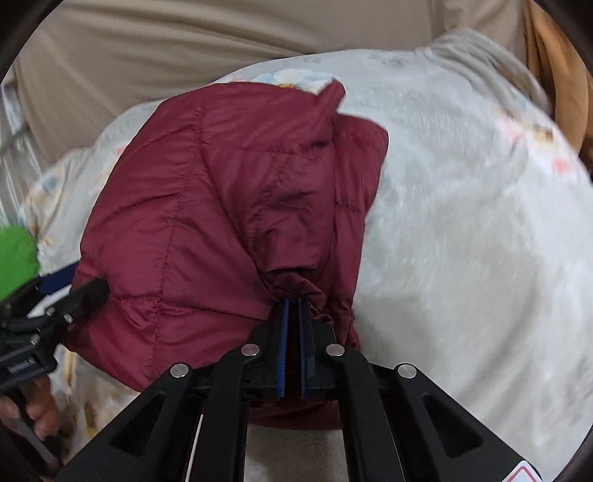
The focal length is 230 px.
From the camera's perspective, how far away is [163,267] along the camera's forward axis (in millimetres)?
106

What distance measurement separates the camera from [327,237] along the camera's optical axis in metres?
0.12

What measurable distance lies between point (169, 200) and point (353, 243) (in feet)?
0.35

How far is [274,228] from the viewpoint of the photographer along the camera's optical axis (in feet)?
0.37

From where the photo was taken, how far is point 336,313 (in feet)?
0.38

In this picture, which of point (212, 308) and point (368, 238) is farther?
point (368, 238)

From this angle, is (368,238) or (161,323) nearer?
(161,323)

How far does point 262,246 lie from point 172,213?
0.06 metres

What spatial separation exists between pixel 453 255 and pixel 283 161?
0.13 metres

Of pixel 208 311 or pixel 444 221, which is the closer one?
pixel 208 311

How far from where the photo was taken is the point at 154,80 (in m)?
0.41

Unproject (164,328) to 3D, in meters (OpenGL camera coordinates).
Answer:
(-0.067, -0.042, -0.099)

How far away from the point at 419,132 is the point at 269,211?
22.1 centimetres

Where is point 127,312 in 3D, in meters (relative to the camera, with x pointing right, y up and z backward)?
(-0.095, -0.036, -0.100)

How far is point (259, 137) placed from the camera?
0.13 meters

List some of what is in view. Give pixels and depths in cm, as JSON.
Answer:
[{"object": "jacket", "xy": [222, 208], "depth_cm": 11.9}]

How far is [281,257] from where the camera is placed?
109 millimetres

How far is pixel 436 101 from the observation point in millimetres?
237
